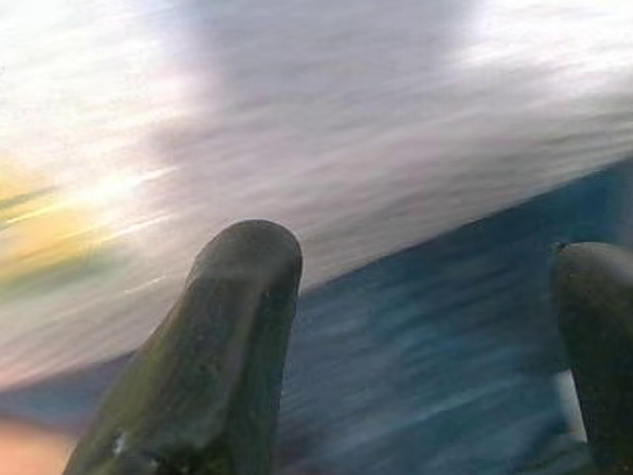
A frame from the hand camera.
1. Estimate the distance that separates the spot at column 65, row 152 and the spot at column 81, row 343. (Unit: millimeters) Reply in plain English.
~87 mm
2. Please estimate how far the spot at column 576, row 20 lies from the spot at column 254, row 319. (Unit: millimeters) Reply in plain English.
Roughly 100 mm in a straight line.
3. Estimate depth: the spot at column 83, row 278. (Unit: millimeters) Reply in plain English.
About 147 mm.
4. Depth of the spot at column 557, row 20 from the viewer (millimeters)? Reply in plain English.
Maybe 122 mm.
